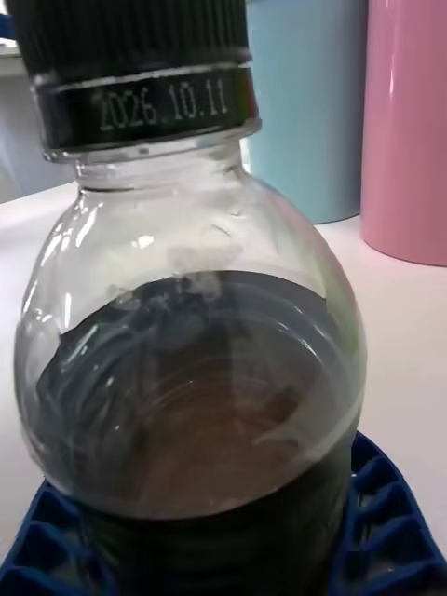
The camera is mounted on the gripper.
Q: For this image, is pixel [16, 258] less than 10 inches away from the camera? True or false?
A: False
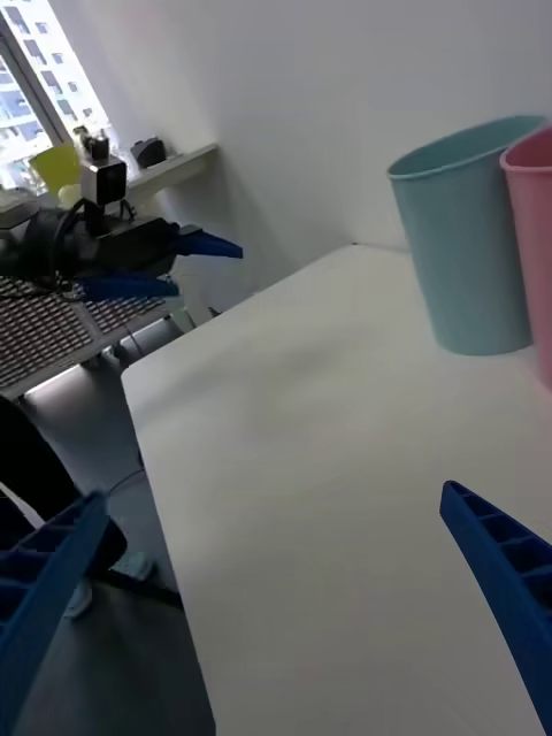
Q: For this image, is the ledge near [173, 162] less than 120 inches away from the camera? True or false?
A: True
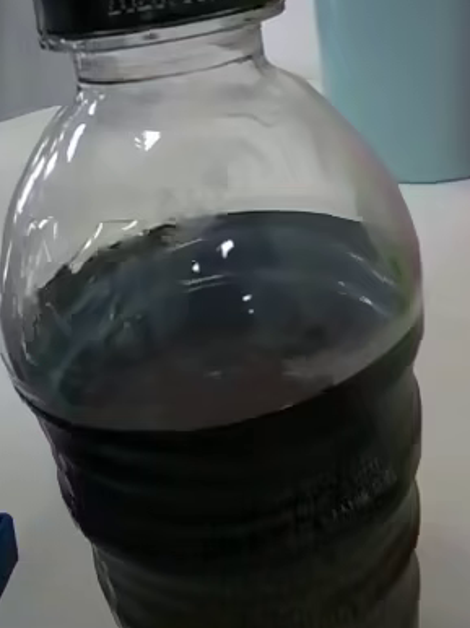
Q: For this image, is the bottle near [215, 358] less than 1.4 inches away from the camera? True or false?
A: False
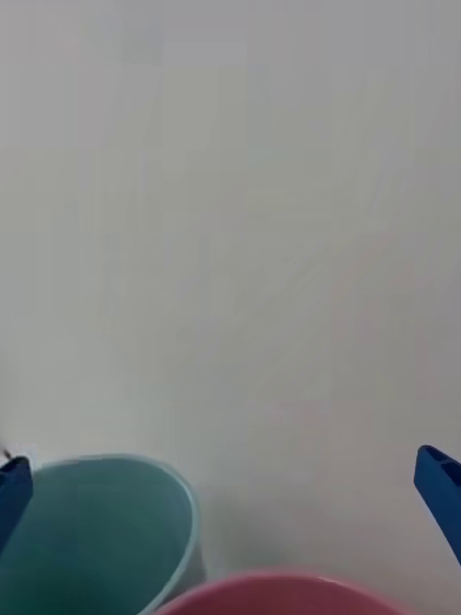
Q: For this image, is the light blue bin near [83, 580] less than 7 inches away from the camera? True or false?
A: False
